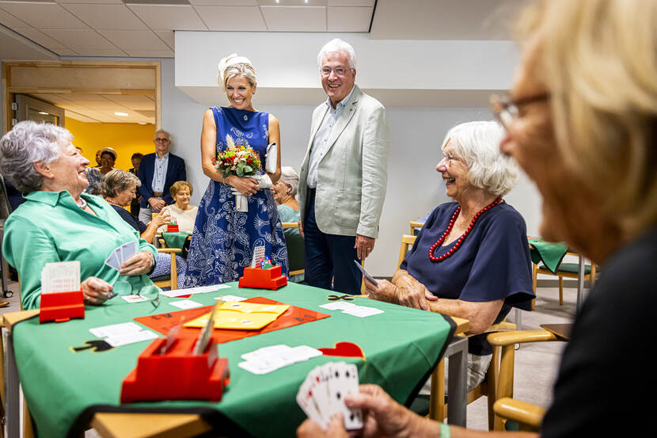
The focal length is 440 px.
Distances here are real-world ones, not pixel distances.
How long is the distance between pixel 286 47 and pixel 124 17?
1867 millimetres

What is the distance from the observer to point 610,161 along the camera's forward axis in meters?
0.45

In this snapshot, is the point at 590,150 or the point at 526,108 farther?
the point at 526,108

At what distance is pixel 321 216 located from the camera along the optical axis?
8.68 feet

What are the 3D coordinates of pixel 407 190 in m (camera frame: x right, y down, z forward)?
(1.14, -0.41, 6.29)

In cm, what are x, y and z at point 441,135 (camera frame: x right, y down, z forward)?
(162, -119, 625)

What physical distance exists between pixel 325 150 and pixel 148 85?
487 centimetres

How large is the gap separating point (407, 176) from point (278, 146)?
3801 mm

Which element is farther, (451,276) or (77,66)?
(77,66)

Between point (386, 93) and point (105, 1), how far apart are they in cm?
325

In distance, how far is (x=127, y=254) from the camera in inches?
57.7

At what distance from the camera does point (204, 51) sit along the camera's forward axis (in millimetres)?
5316

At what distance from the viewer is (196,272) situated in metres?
2.60

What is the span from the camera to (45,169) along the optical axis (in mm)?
1735

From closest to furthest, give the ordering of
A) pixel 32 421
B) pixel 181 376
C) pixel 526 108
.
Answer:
1. pixel 526 108
2. pixel 181 376
3. pixel 32 421

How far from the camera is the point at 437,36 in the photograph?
5062 millimetres

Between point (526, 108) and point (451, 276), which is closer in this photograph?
point (526, 108)

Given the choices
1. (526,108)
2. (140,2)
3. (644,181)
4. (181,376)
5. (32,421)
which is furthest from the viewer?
(140,2)

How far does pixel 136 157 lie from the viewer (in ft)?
29.9

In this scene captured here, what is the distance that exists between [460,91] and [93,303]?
494 centimetres

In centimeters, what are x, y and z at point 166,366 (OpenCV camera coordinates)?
(-29, 26, 77)

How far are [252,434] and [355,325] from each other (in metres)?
0.50

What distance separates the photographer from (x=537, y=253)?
373cm
